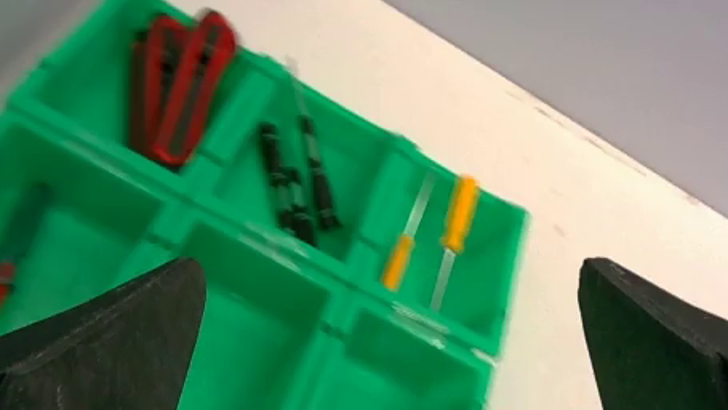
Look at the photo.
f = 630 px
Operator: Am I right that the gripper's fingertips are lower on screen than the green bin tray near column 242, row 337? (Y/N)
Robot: N.
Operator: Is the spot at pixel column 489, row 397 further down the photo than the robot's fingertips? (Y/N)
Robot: Y.
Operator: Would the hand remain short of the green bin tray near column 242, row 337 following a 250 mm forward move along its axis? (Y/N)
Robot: N
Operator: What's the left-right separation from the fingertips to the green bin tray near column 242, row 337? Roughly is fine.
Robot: About 12 cm left.
